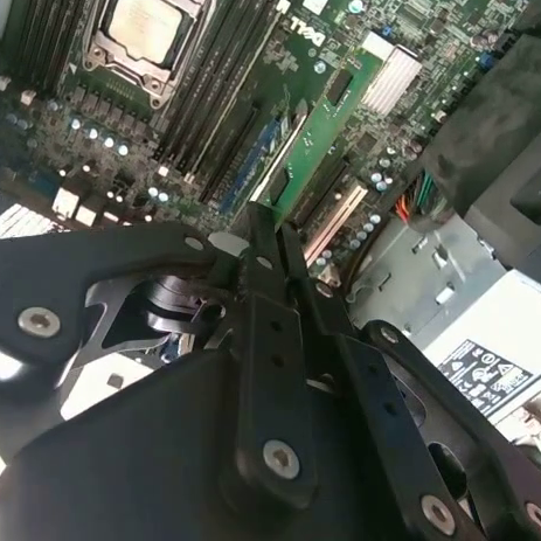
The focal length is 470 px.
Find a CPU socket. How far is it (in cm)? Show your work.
Position in the image: (150, 23)
Opposite edges: (102, 4), (193, 51)
Span in pixels = sqrt((193 - 102)^2 + (51 - 4)^2) = 102 px
Physical span ≈ 6.9 cm
Distance = focal length * physical span / span in pixels = 470 * 6.9 / 102 = 31.8 cm
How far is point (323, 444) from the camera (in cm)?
8.0
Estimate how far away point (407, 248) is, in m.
0.341
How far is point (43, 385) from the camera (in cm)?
7.1
